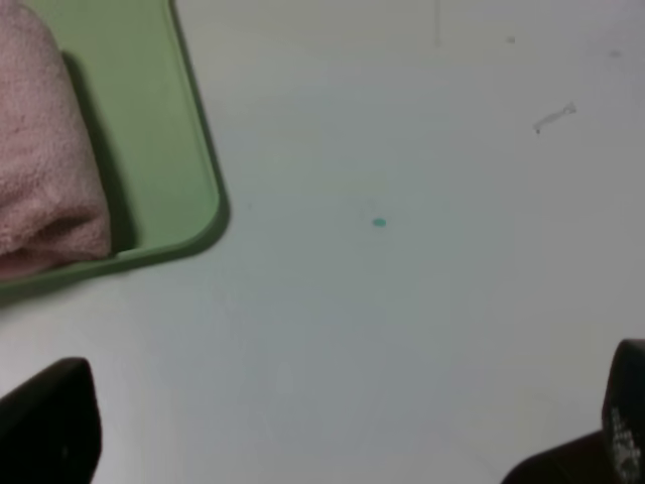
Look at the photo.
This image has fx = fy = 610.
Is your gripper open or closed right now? Open
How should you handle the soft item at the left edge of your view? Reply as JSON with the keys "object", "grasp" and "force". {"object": "pink towel", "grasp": "pinch a fold of the fabric from above and lift slowly", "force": "gentle but firm enough that the cloth doesn't slip"}
I want to know how far the spot at pixel <126, 77> is from the camera. Report lengths in inches. Just the number. 17.4
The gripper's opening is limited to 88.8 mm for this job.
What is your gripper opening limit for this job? 88.8 mm
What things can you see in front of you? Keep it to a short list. Pink towel, green tray, white surface, dark gripper fingers
In this photo, does the tray at pixel <166, 160> lie less than 30 in from the point the shot was taken from? Answer yes or no. yes
